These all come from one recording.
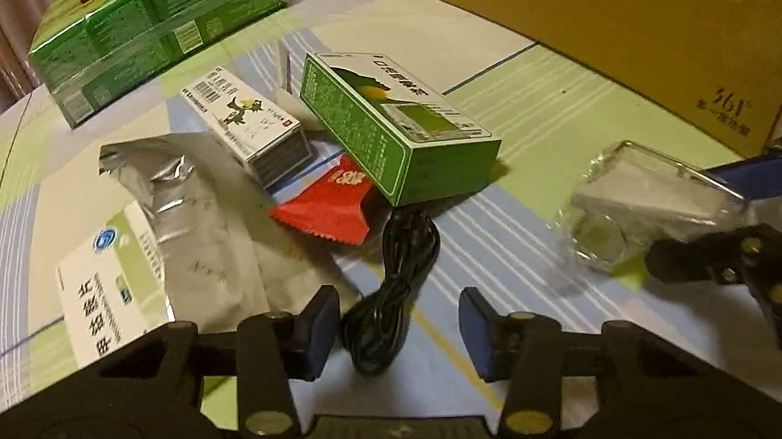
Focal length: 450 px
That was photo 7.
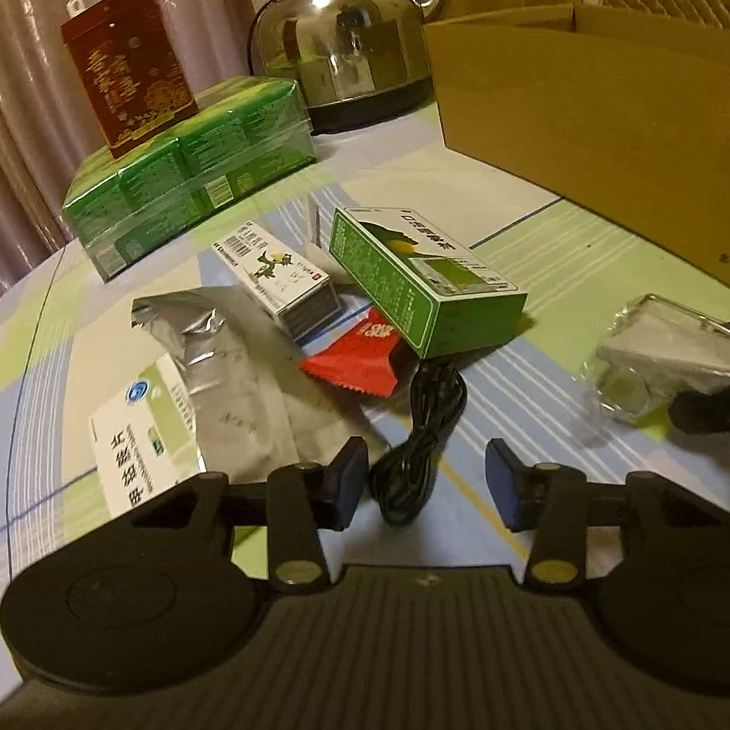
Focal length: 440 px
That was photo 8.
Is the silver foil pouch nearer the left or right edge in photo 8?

Left

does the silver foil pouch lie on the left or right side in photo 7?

Left

